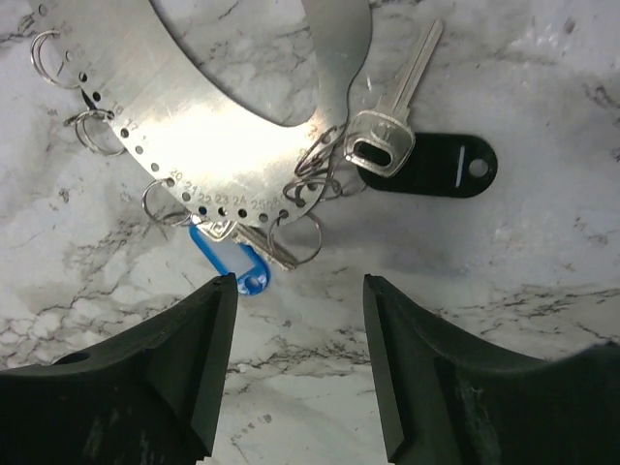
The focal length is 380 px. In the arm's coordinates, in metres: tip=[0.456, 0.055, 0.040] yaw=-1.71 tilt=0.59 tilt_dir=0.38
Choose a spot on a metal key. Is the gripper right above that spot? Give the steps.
Metal key: at (380, 139)
Where the gripper would land: (316, 261)
Gap right in the image ≈ 0.027 m
Gap up in the image ≈ 0.053 m
Image right, in the arm's axes = (cos(yaw), sin(yaw)) = (cos(-1.71), sin(-1.71)) = (-0.139, -0.990)
Image up, in the arm's axes = (-sin(yaw), cos(yaw)) = (0.990, -0.139)
Move = gap right × image right + gap up × image up = 0.027 × (-0.139, -0.990) + 0.053 × (0.990, -0.139) = (0.049, -0.034) m
Target = tip + move = (0.456, 0.055) + (0.049, -0.034) = (0.505, 0.021) m
Distance to move = √(0.049² + (-0.034)²) = 0.060 m
Lined up (within 0.02 m)? 0.060 ≥ 0.02, so no
